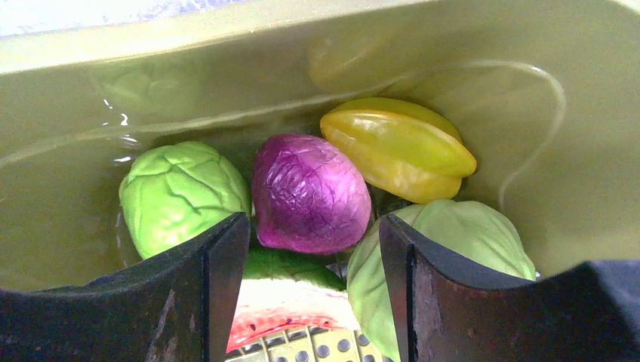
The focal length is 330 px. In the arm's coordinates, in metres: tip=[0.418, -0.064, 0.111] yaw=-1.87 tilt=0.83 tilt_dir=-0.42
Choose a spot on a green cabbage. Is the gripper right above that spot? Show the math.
Green cabbage: pixel (183, 186)
Spot straight below the gripper: (311, 217)
Gap right in the picture ~ -0.061 m
Gap up in the picture ~ 0.015 m
Picture right, in the arm's axes = (cos(yaw), sin(yaw)) = (cos(-1.87), sin(-1.87)) = (-0.295, -0.956)
Picture up, in the arm's axes = (-sin(yaw), cos(yaw)) = (0.956, -0.295)
Move = gap right * picture right + gap up * picture up = -0.061 * (-0.295, -0.956) + 0.015 * (0.956, -0.295) = (0.032, 0.054) m
Goal = tip + move = (0.418, -0.064) + (0.032, 0.054) = (0.450, -0.010) m
Distance to move = sqrt(0.032**2 + 0.054**2) = 0.063 m
Lined up (within 0.02 m)? 0.063 >= 0.02, so no
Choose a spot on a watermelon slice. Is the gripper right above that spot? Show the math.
Watermelon slice: pixel (292, 297)
Spot straight below the gripper: (311, 217)
Gap right in the picture ~ -0.009 m
Gap up in the picture ~ -0.052 m
Picture right, in the arm's axes = (cos(yaw), sin(yaw)) = (cos(-1.87), sin(-1.87)) = (-0.295, -0.956)
Picture up, in the arm's axes = (-sin(yaw), cos(yaw)) = (0.956, -0.295)
Move = gap right * picture right + gap up * picture up = -0.009 * (-0.295, -0.956) + (-0.052) * (0.956, -0.295) = (-0.047, 0.024) m
Goal = tip + move = (0.418, -0.064) + (-0.047, 0.024) = (0.371, -0.040) m
Distance to move = sqrt((-0.047)**2 + 0.024**2) = 0.053 m
Lined up (within 0.02 m)? 0.053 >= 0.02, so no
